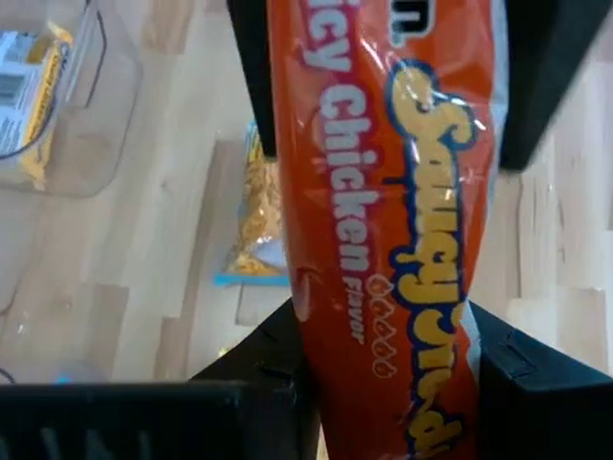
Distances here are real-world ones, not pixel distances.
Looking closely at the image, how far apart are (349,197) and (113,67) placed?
0.412m

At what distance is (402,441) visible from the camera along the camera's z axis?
2.60 inches

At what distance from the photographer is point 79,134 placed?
37.6 cm

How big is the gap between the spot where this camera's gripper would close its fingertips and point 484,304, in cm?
26.2

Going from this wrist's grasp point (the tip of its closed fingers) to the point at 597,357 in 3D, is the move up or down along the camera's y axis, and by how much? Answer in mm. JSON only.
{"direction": "down", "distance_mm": 86}

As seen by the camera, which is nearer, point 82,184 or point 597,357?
point 597,357

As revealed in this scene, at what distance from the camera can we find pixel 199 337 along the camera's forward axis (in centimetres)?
33.3

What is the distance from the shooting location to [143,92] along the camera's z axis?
385 millimetres

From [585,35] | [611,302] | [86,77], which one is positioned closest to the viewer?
[585,35]

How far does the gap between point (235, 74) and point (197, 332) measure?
0.231 metres

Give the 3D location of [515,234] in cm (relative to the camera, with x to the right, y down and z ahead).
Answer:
(18.1, 0.4, 34.5)

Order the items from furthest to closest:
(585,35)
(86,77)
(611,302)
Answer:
(611,302) > (86,77) > (585,35)

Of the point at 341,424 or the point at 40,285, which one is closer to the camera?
the point at 341,424

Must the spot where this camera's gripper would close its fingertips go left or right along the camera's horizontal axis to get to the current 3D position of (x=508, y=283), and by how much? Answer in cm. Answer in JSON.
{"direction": "right", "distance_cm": 15.1}

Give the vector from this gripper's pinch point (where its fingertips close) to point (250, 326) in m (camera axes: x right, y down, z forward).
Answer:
(-0.063, 0.058, 0.226)

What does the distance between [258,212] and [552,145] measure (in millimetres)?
275

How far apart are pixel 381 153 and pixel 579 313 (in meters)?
0.363

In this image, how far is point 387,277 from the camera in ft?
0.178

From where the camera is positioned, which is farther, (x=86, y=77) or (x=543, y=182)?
(x=543, y=182)

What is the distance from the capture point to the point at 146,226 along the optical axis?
0.356m

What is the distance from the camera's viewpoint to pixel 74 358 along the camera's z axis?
0.333 m

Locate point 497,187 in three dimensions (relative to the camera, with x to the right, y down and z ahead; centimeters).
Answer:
(17.1, -3.8, 35.6)

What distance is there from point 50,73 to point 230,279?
0.225 metres

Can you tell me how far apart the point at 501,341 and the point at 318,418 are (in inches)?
1.40

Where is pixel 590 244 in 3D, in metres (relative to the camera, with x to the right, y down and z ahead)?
(0.248, 0.013, 0.340)

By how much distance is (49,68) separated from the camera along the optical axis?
0.354 m

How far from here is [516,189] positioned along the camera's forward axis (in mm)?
354
